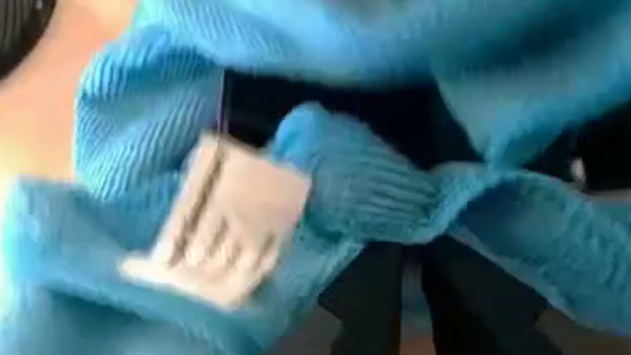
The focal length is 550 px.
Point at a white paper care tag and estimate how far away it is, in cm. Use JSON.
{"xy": [237, 210], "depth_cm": 10.4}
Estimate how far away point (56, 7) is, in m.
0.211
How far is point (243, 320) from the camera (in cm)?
9.9
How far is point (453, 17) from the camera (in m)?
0.102
